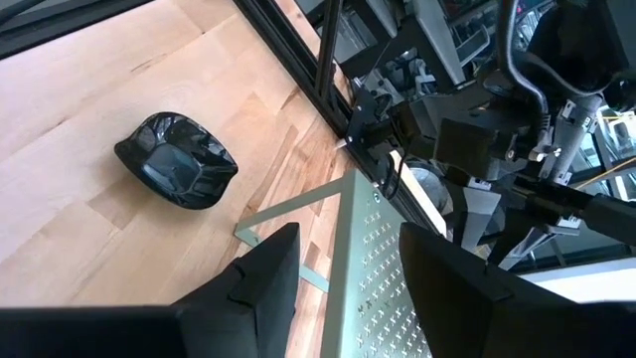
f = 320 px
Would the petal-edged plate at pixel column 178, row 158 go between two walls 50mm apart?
no
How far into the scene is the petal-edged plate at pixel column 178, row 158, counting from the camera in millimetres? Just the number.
270
